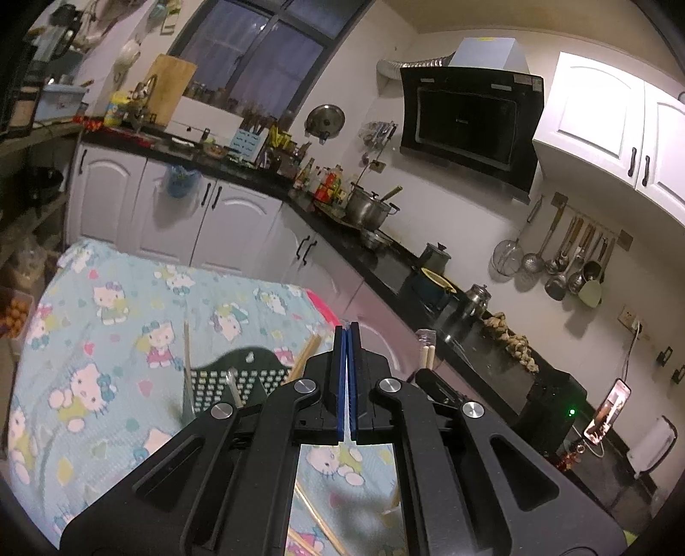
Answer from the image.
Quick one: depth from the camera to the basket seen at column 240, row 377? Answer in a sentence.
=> The basket seen at column 240, row 377 sits 32.2 centimetres from the camera.
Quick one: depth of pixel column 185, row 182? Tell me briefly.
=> Pixel column 185, row 182 sits 105.6 centimetres from the camera.
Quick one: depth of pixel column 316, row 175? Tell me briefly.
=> Pixel column 316, row 175 sits 185.1 centimetres from the camera.
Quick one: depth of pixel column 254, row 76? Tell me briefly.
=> Pixel column 254, row 76 sits 147.1 centimetres from the camera.
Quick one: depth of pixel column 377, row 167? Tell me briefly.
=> Pixel column 377, row 167 sits 175.5 centimetres from the camera.
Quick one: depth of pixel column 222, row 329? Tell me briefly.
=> Pixel column 222, row 329 sits 51.7 centimetres from the camera.
